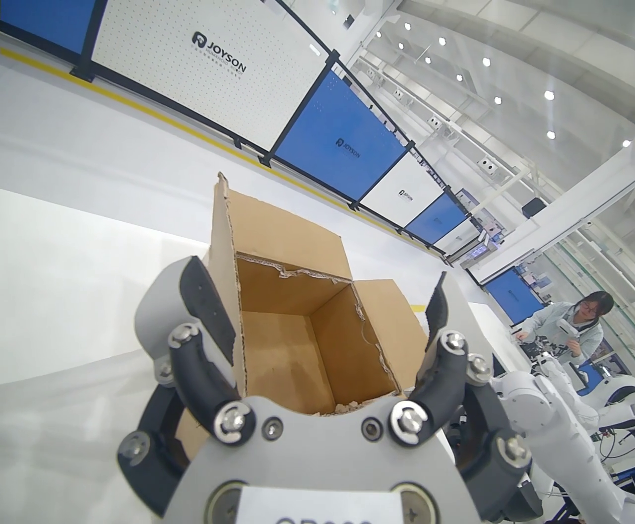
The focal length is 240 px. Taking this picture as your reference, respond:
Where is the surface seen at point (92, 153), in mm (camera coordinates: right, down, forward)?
(-1230, -581, 1176)

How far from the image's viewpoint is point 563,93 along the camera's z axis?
5369 mm

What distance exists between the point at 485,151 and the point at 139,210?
29.193 ft

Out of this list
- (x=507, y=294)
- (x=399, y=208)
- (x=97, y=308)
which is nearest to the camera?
(x=97, y=308)

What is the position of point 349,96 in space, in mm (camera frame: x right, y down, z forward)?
(244, -1593, 2219)

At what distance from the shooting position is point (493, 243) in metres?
6.176

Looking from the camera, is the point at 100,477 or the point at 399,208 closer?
the point at 100,477

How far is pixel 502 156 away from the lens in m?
7.015

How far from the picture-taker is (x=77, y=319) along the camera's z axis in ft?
0.993

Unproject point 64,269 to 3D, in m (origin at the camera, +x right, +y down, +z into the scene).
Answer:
(-0.381, 0.010, 0.324)

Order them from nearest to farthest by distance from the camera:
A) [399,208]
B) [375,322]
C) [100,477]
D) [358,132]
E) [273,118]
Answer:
[100,477] → [375,322] → [273,118] → [358,132] → [399,208]

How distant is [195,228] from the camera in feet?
4.439

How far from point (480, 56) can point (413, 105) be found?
256.2cm

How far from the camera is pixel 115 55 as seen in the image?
144.4 cm

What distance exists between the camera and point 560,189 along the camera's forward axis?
6.046 m

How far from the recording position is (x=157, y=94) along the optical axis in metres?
1.713

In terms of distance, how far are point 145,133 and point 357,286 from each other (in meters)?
1.884

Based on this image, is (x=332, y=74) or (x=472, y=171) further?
(x=472, y=171)

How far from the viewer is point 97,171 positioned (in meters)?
1.135

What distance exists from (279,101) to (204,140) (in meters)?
0.742

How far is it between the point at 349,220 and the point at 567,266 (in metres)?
7.995

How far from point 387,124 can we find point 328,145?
70.5 centimetres

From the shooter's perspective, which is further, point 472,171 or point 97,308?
point 472,171
